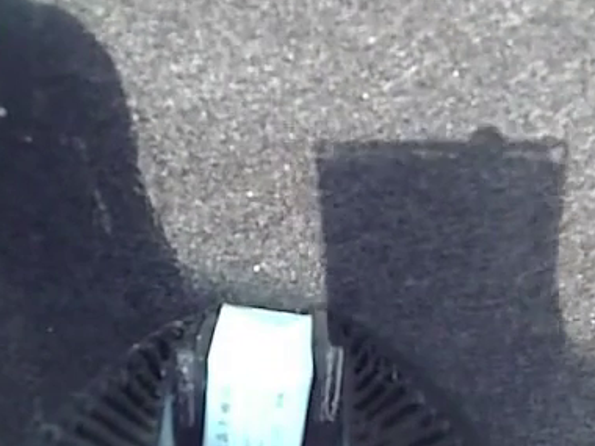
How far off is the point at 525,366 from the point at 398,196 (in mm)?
40

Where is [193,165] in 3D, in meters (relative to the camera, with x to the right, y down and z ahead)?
(-0.016, -0.009, 0.110)

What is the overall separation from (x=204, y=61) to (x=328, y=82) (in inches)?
0.72

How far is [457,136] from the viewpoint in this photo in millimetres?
107

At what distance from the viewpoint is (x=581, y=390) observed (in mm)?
127

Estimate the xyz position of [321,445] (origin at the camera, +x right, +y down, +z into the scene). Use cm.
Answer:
(0.4, 4.0, 12.8)

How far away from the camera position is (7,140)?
0.108m

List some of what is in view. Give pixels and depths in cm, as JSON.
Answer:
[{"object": "flat white eraser", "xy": [249, 440], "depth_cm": 11.2}]

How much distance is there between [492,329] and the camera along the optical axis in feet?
0.400

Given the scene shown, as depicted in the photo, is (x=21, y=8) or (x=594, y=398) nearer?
(x=21, y=8)

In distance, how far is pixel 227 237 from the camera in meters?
0.115

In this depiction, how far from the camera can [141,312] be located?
4.80 inches

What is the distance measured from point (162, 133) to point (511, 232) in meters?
0.057

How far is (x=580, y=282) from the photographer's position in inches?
4.63

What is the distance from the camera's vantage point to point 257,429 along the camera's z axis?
112 millimetres

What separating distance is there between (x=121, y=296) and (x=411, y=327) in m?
0.050
